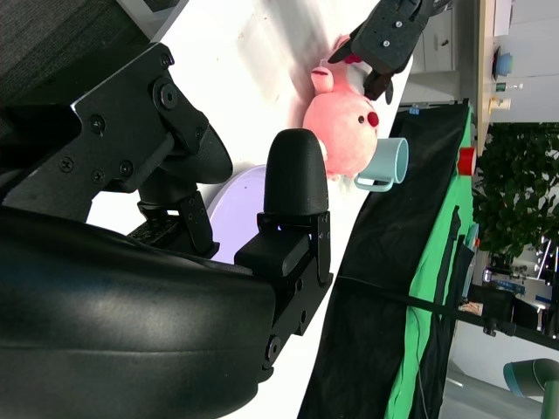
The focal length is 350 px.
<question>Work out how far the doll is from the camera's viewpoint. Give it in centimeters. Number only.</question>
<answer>44.4</answer>
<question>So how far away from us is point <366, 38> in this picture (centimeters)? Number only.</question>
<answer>35.9</answer>
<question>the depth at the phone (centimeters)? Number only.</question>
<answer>no phone visible</answer>
